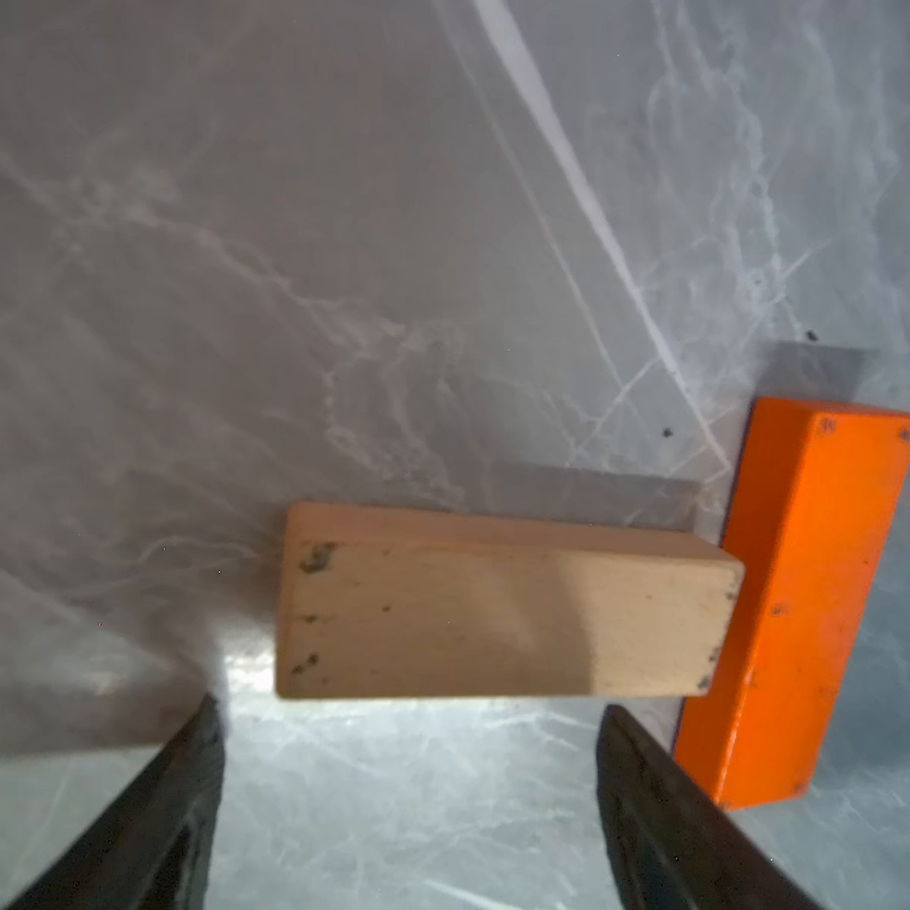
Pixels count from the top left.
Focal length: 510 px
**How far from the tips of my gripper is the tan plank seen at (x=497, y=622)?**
26 mm

